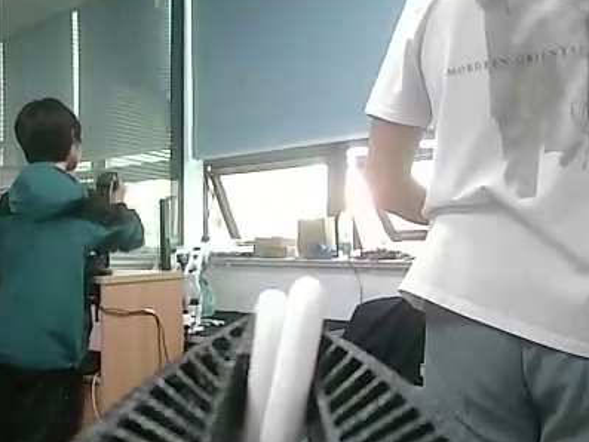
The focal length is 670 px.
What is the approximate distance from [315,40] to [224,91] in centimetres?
56.2

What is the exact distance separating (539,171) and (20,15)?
264.9 centimetres

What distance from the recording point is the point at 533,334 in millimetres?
772

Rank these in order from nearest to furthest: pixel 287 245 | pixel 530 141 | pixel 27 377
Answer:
pixel 530 141 < pixel 27 377 < pixel 287 245

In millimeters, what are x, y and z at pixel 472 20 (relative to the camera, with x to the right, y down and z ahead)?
(222, -250, 827)

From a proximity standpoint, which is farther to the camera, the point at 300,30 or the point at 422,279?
the point at 300,30

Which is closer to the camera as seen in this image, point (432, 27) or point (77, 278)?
point (432, 27)

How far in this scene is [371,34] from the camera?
2611 millimetres

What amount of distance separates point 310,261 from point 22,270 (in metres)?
1.146

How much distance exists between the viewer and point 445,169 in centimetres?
86.2

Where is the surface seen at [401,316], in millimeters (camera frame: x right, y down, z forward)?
(311, 278, 1944)

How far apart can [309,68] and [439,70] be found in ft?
6.575

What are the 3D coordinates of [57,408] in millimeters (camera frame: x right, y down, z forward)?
(-604, 478, 1753)

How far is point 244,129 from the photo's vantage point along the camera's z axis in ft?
10.028

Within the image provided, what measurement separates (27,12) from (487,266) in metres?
2.640

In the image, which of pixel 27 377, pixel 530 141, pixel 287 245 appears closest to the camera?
pixel 530 141

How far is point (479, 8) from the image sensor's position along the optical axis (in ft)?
2.687

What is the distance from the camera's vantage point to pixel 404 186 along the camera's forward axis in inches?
39.47

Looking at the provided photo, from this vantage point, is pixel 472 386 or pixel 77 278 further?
pixel 77 278

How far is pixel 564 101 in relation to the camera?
0.756m

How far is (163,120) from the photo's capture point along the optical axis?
3.270 metres

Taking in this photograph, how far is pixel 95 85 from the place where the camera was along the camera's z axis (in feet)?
10.044

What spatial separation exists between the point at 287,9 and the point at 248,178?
75.9cm
